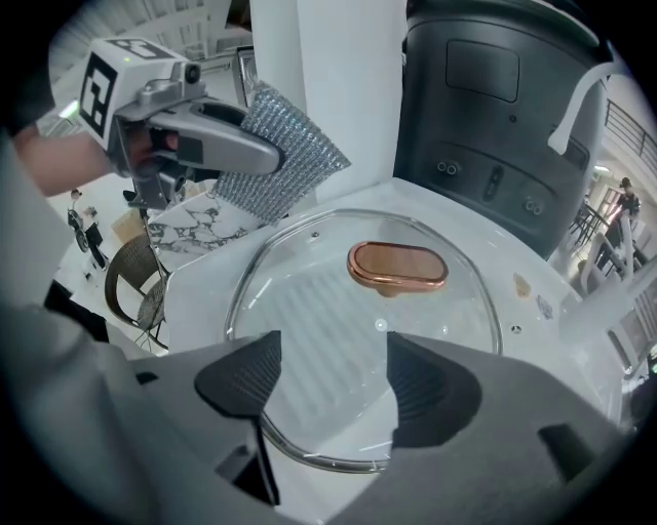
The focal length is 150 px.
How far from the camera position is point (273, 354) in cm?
8.8

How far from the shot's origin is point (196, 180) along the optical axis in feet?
0.337

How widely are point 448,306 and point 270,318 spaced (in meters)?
0.223

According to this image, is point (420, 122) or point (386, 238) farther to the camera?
point (420, 122)

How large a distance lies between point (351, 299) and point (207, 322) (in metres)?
0.176

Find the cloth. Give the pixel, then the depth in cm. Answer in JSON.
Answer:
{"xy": [300, 158], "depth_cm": 11.2}

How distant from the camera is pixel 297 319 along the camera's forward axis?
0.171 meters

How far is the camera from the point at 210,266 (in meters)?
0.183

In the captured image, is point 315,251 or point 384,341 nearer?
point 384,341

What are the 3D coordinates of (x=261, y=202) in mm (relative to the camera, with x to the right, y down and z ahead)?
(-76, -56, 148)

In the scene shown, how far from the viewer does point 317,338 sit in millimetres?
161

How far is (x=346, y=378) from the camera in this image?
13.4 centimetres

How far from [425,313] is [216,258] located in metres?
0.292

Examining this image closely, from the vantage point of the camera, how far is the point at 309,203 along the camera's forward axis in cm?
31.9

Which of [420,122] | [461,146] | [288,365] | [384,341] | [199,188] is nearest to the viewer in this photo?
[288,365]

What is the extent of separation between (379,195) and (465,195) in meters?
0.245

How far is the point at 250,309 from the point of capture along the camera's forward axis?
0.541 ft

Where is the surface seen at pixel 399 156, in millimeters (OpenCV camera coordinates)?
(188, -285, 377)
